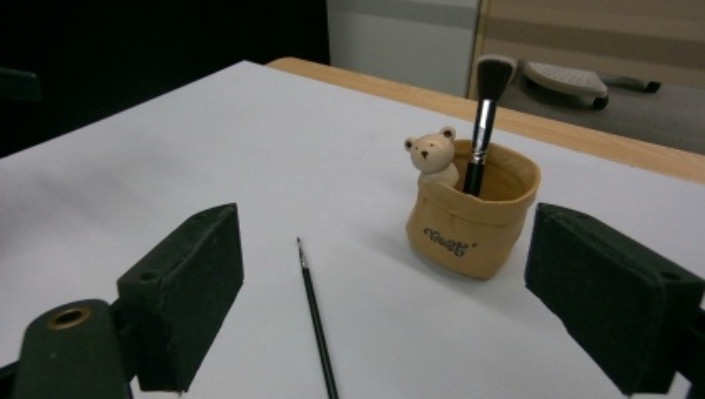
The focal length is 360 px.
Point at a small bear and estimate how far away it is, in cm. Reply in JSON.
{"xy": [431, 150], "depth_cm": 22.4}
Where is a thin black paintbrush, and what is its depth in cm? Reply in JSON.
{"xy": [496, 65], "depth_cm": 24.7}
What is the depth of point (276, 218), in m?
0.330
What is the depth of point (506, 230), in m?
0.233
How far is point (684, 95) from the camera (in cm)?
168.8
